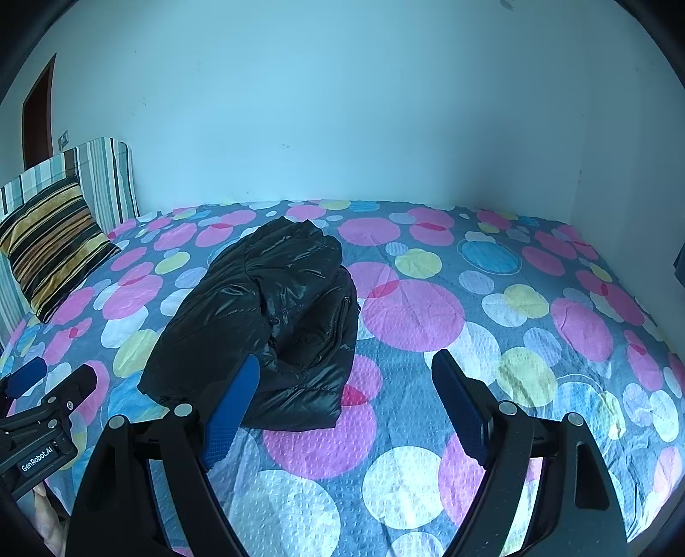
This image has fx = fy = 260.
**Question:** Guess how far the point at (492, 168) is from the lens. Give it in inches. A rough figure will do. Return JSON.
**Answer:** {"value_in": 28}

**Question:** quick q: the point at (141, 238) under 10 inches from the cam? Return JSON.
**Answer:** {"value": false}

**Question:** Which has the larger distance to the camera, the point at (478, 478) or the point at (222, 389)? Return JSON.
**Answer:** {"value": "point at (478, 478)"}

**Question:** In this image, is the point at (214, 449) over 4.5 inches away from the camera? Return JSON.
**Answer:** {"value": false}

